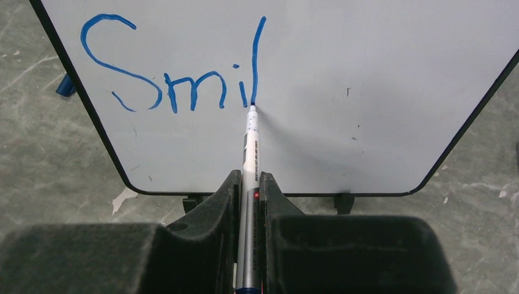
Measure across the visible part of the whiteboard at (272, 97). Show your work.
Actual span ≈ 29.5 cm
Edge pixels: (81, 97), (489, 97)
Span in the image = 489 − 81 = 408 px
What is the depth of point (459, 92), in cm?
18.9
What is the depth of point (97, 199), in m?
0.284
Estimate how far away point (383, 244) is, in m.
0.036
